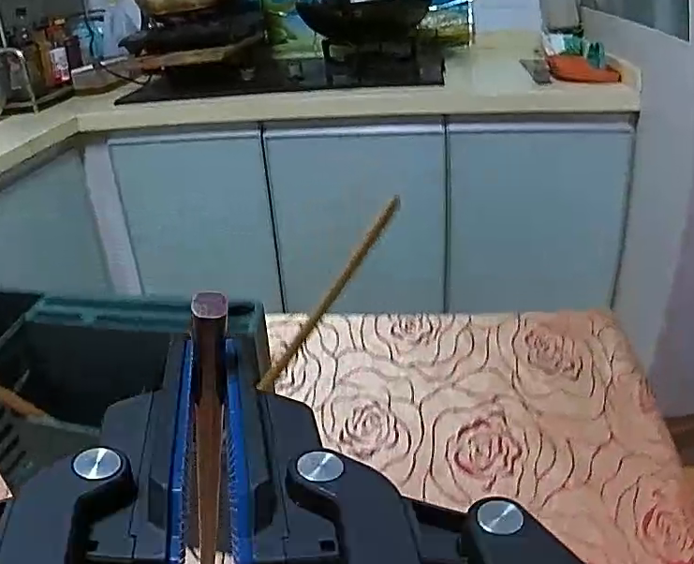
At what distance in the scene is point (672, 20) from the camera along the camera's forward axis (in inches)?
29.61

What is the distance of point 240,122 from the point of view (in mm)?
1109

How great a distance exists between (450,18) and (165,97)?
80.6 centimetres

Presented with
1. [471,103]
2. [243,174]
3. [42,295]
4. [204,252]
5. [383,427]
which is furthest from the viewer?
[204,252]

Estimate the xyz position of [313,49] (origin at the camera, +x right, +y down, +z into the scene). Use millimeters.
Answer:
(-75, -629, 1484)

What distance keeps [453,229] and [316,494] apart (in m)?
1.106

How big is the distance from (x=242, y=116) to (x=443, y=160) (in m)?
0.408

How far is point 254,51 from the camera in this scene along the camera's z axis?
4.690 ft

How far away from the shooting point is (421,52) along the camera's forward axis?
1356 mm

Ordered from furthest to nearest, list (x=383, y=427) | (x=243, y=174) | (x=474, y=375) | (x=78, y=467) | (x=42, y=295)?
(x=243, y=174) > (x=474, y=375) > (x=383, y=427) > (x=42, y=295) > (x=78, y=467)

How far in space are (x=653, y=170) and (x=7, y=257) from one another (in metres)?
1.221

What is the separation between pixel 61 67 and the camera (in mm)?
1360

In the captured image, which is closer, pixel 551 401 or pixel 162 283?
pixel 551 401

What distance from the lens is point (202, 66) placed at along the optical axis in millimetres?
1308

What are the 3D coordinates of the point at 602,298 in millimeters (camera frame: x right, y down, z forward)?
(566, 49, 1181)

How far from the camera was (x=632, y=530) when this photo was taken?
348 mm

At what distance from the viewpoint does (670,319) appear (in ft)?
2.852

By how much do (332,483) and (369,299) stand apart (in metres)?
1.193

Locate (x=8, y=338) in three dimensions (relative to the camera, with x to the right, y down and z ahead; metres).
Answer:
(-0.204, 0.040, 0.311)

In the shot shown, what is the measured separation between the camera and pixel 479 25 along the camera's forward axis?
4.734ft

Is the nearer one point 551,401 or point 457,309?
point 551,401

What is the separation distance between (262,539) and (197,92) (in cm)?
124.7

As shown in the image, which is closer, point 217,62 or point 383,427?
point 383,427
